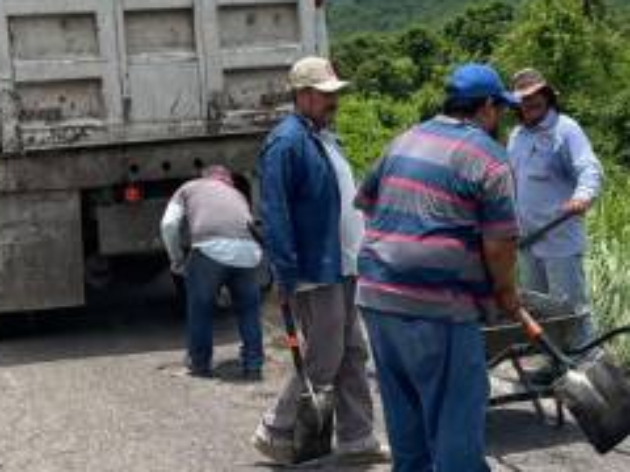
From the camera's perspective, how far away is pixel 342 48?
64.1 m

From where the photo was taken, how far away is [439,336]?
5.71 metres

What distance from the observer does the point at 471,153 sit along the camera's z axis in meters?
5.54

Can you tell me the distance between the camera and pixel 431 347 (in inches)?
224

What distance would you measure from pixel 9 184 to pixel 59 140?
448mm

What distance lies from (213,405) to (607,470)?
2.54 m

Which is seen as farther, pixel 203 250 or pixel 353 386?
pixel 203 250

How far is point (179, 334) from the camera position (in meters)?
10.7

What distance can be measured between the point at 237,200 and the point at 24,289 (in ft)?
5.98

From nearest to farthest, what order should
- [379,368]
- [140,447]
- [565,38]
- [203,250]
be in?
[379,368] < [140,447] < [203,250] < [565,38]

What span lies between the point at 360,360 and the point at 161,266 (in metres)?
4.33

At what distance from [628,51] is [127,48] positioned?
34.0ft

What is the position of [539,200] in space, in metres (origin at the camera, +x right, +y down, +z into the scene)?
(1.13, -0.17, 7.81)

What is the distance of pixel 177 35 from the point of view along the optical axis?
33.8ft

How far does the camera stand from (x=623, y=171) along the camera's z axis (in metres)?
16.0

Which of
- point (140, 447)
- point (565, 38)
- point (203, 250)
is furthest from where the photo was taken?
point (565, 38)

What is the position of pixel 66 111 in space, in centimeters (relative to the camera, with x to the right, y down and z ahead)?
(-162, -81, 1004)

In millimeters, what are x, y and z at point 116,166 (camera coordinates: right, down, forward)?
(-1329, -464, 10273)

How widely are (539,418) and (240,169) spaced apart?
378 centimetres

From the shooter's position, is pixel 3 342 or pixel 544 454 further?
pixel 3 342

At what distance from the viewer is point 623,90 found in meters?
17.8

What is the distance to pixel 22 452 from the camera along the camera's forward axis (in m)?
7.30

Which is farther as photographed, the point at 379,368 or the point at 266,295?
the point at 266,295
